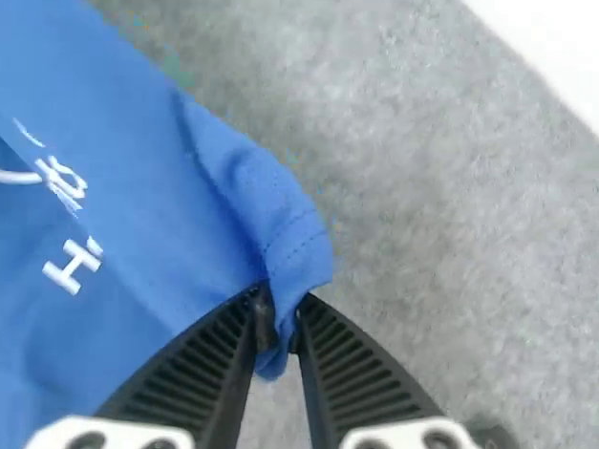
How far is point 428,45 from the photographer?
0.934 ft

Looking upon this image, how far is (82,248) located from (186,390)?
13.1 centimetres

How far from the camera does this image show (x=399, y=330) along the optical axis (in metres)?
0.265

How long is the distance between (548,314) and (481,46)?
0.639ft

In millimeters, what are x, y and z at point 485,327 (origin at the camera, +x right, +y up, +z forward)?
(124, -68, 285)

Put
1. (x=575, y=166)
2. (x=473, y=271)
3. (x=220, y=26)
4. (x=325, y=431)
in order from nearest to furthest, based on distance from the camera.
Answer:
1. (x=325, y=431)
2. (x=220, y=26)
3. (x=473, y=271)
4. (x=575, y=166)

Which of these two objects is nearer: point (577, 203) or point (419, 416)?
point (419, 416)

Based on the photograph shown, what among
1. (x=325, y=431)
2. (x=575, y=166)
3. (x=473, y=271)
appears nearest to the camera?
(x=325, y=431)

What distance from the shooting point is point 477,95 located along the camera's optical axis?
295 millimetres

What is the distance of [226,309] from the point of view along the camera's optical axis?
4.59 inches

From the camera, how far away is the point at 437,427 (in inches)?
2.94

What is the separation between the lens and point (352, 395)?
8.8 cm

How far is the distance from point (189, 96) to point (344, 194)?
10.4 centimetres

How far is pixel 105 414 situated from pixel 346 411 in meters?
0.044

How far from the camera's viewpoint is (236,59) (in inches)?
9.65

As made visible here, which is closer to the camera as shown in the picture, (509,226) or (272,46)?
(272,46)

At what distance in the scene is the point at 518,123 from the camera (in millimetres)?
304

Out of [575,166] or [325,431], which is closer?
[325,431]

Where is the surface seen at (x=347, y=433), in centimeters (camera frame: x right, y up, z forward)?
(0.9, -3.8, 7.9)

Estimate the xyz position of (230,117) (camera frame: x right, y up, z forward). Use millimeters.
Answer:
(-38, 60, 242)

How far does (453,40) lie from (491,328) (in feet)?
0.643

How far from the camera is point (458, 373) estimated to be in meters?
0.277

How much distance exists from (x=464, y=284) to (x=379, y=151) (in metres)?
0.104
